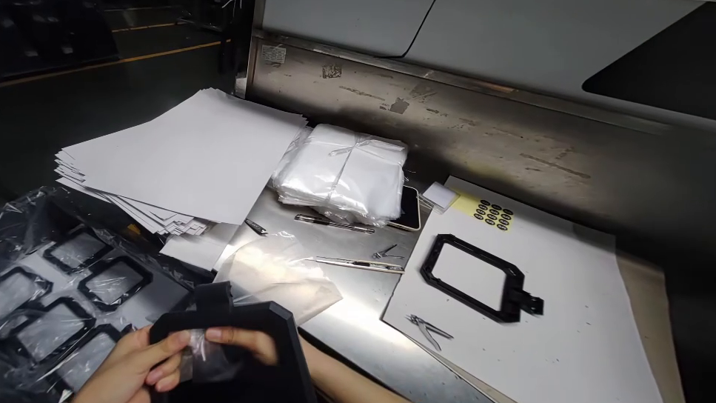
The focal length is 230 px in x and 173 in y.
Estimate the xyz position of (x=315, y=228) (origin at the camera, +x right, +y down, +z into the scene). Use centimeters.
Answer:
(-7.5, 6.9, 46.3)

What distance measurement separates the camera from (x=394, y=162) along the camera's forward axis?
0.559 meters

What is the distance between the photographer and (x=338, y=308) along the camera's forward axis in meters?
0.385

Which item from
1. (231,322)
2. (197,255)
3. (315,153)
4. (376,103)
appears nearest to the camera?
(231,322)

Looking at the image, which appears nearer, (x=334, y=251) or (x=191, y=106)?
(x=334, y=251)

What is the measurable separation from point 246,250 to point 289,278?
8.8 centimetres

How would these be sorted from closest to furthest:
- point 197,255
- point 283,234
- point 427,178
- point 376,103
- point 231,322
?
point 231,322
point 197,255
point 283,234
point 376,103
point 427,178

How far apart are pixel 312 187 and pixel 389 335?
11.98 inches

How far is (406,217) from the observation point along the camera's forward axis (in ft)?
1.836

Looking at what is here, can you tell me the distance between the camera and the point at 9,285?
30.2 centimetres

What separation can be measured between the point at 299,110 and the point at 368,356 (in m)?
0.688

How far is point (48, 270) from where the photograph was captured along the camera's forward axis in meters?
0.363

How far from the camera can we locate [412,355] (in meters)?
0.396

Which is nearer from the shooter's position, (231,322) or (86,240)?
(231,322)

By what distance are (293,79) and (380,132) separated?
290 millimetres

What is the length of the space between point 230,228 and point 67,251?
0.574 meters

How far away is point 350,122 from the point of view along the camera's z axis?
0.669 meters

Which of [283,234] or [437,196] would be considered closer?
[283,234]

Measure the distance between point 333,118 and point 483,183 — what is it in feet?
1.344

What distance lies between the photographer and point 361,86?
57.2 centimetres

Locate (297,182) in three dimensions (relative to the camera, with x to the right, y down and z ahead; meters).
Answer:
(-0.105, -0.047, 0.442)

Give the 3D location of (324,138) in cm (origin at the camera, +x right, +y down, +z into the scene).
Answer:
(-6.7, -18.5, 53.6)

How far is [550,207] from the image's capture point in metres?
0.771
